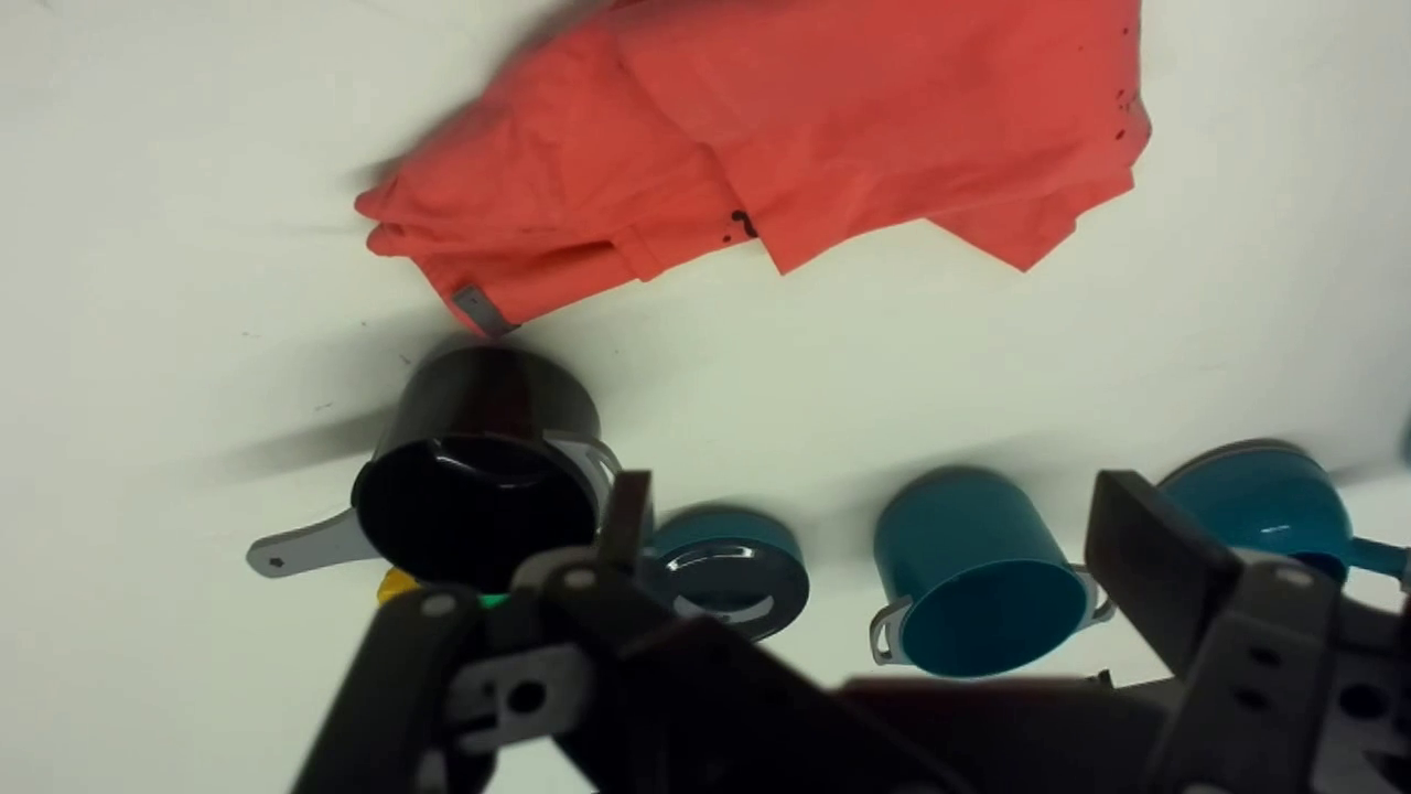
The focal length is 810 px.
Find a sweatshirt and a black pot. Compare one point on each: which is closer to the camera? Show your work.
Sweatshirt: pixel (839, 120), depth ~ 33.9 cm
Black pot: pixel (486, 473), depth ~ 46.6 cm
Comparison: 33.9 < 46.6
Closer: sweatshirt
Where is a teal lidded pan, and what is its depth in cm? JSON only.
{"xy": [728, 569], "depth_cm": 50.4}
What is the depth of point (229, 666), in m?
0.572
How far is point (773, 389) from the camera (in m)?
0.461
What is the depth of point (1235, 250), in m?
0.433
